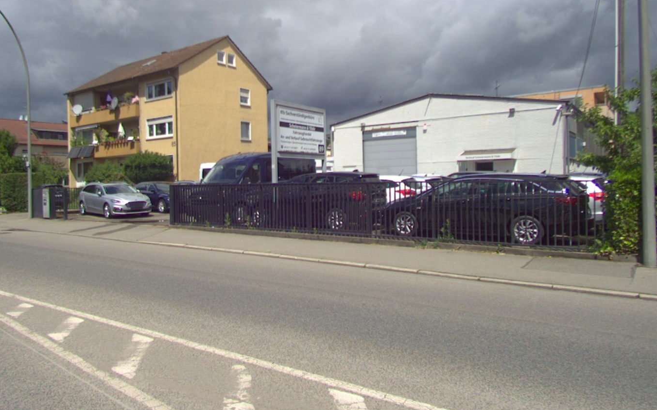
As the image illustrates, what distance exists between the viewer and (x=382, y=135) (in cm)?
3398

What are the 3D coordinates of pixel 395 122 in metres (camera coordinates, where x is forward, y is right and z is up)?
(33.31, 4.42, 5.44)

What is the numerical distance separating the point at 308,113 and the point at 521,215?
693 centimetres

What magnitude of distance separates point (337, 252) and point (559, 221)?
14.4 feet

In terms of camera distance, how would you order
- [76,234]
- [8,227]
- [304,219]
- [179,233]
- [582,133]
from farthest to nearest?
[582,133] → [8,227] → [76,234] → [179,233] → [304,219]

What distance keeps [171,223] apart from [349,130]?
2051 cm

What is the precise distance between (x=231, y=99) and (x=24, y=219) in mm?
19367

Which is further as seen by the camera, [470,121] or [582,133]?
[582,133]

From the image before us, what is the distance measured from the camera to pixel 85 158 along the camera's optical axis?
37.3 meters

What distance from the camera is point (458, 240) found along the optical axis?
34.0ft

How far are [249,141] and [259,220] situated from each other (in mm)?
26188

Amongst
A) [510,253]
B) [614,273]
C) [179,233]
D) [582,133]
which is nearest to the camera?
[614,273]

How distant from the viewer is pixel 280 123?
13.7m

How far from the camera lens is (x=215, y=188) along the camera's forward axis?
1443 cm

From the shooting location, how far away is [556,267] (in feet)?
28.3

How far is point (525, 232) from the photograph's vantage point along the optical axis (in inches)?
415

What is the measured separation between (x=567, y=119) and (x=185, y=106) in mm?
23524

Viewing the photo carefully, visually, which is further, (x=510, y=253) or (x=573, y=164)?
(x=573, y=164)

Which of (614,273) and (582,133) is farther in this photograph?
(582,133)

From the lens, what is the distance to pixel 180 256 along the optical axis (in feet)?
33.0

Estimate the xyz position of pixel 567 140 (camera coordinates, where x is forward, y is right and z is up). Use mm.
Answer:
(28160, 12964, 3485)

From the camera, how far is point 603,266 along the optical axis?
856 centimetres

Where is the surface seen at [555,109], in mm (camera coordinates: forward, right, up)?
(28347, 12481, 5218)
